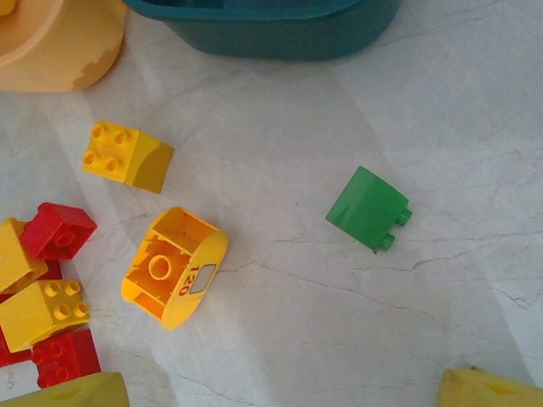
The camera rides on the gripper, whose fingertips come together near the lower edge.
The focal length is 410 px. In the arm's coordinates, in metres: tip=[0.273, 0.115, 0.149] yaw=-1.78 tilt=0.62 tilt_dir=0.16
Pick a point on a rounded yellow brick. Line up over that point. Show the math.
Rounded yellow brick: at (173, 266)
Where the gripper would land: (343, 329)
Gap right in the picture ≈ -0.084 m
Gap up in the picture ≈ 0.036 m
Picture right, in the arm's axes = (cos(yaw), sin(yaw)) = (cos(-1.78), sin(-1.78)) = (-0.208, -0.978)
Picture up, in the arm's axes = (-sin(yaw), cos(yaw)) = (0.978, -0.208)
Move = gap right × picture right + gap up × picture up = -0.084 × (-0.208, -0.978) + 0.036 × (0.978, -0.208) = (0.053, 0.075) m
Target = tip + move = (0.273, 0.115) + (0.053, 0.075) = (0.326, 0.190) m
Distance to move = √(0.053² + 0.075²) = 0.092 m
Already lined up (within 0.02 m)? 0.092 ≥ 0.02, so no
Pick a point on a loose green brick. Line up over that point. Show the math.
Loose green brick: at (366, 210)
Where the gripper would land: (343, 329)
Gap right in the picture ≈ 0.017 m
Gap up in the picture ≈ 0.062 m
Picture right, in the arm's axes = (cos(yaw), sin(yaw)) = (cos(-1.78), sin(-1.78)) = (-0.208, -0.978)
Picture up, in the arm's axes = (-sin(yaw), cos(yaw)) = (0.978, -0.208)
Move = gap right × picture right + gap up × picture up = 0.017 × (-0.208, -0.978) + 0.062 × (0.978, -0.208) = (0.057, -0.030) m
Target = tip + move = (0.273, 0.115) + (0.057, -0.030) = (0.330, 0.085) m
Distance to move = √(0.057² + (-0.030)²) = 0.064 m
Already lined up (within 0.02 m)? 0.064 ≥ 0.02, so no
